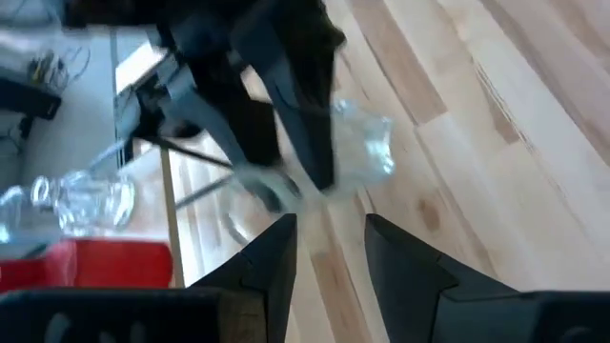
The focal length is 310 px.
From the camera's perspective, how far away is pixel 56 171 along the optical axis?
2715 mm

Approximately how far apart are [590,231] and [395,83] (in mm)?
247

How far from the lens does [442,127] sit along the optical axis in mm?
349

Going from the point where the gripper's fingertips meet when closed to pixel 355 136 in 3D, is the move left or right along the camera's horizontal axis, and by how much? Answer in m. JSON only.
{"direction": "right", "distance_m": 0.025}

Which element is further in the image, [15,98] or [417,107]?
[15,98]

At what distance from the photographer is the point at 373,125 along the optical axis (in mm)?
217

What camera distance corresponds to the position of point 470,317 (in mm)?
51

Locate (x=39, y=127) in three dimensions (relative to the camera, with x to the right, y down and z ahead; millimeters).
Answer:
(-2697, -473, 3078)

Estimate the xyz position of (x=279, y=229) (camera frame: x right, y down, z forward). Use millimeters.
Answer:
(-8, 16, 91)

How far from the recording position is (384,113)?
1.268 feet

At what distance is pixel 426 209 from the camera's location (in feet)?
1.110

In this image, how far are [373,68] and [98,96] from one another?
2.981 metres

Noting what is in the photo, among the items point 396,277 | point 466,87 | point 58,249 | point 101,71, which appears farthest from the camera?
point 101,71

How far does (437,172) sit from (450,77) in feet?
0.375

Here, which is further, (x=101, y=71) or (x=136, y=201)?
(x=101, y=71)

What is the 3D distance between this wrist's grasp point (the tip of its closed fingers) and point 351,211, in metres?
0.275

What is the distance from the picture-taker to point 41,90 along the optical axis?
287.1 cm

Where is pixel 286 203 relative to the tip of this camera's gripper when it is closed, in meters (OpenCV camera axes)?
(-0.020, -0.005, 0.043)

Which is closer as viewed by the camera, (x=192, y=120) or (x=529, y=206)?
(x=192, y=120)

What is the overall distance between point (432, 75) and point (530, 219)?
0.189 metres

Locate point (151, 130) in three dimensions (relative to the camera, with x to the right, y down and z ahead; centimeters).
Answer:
(-10.3, -2.9, 20.3)

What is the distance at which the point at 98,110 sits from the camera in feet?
8.521

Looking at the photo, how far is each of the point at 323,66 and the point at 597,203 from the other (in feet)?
0.942

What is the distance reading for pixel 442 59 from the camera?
0.366 metres

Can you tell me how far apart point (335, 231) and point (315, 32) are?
0.909ft

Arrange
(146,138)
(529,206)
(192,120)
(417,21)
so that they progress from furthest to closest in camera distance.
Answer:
(417,21) → (529,206) → (146,138) → (192,120)

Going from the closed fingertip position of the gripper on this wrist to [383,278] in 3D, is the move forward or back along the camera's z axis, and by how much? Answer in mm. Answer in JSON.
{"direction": "back", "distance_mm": 22}
